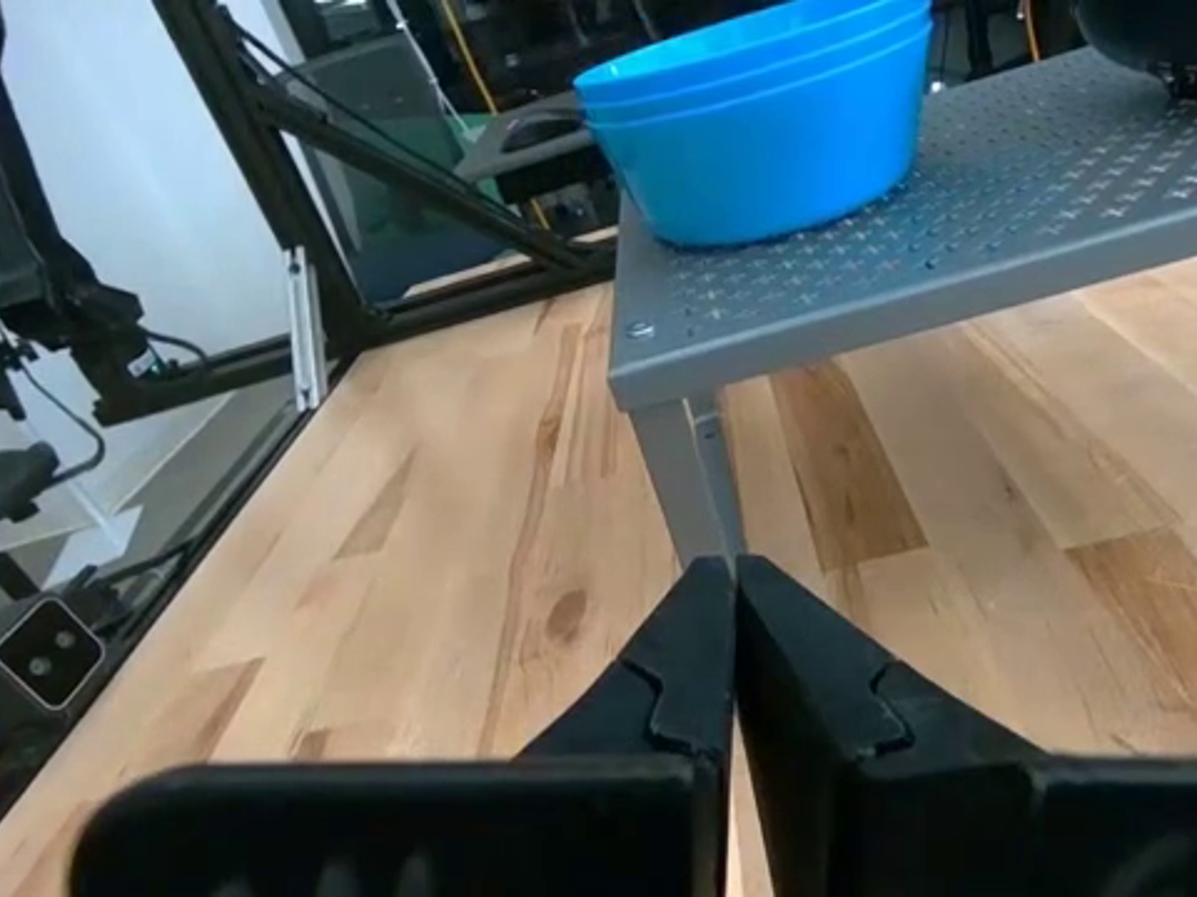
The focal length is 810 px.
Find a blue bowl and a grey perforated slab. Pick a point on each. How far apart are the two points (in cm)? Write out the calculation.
Blue bowl: pixel (749, 170), depth ≈ 24.3 cm
Grey perforated slab: pixel (1086, 178), depth ≈ 23.6 cm
Gap in the image plane ≈ 9.8 cm
Depth gap = 24.3 - 23.6 = 0.7 cm
Straight-line distance = sqrt(gap in the image plane^2 + depth gap^2) = sqrt(9.8^2 + 0.7^2) = 9.8 cm
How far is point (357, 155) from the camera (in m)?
0.686
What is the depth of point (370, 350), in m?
0.776
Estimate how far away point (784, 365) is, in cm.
21.3
